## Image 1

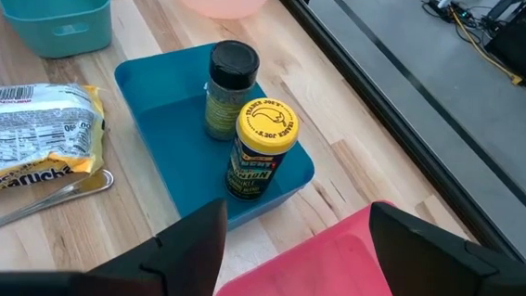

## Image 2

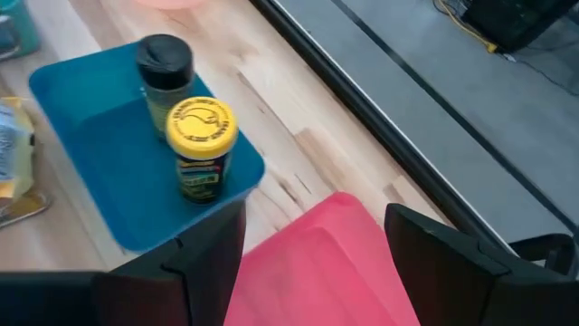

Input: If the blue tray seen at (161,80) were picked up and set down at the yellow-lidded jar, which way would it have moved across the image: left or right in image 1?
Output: Right.
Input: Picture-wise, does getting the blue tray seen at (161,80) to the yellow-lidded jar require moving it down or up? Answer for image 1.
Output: Down.
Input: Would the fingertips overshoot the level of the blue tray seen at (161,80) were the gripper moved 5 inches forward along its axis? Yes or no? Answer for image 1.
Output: No.
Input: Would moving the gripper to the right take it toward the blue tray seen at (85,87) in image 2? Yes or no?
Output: No.
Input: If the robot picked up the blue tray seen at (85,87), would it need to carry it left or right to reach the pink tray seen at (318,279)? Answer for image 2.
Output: Right.
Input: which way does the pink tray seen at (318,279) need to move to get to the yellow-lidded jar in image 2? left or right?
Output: Left.
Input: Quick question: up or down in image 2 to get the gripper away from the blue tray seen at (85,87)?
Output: Down.
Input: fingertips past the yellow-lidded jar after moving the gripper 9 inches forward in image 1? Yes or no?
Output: Yes.
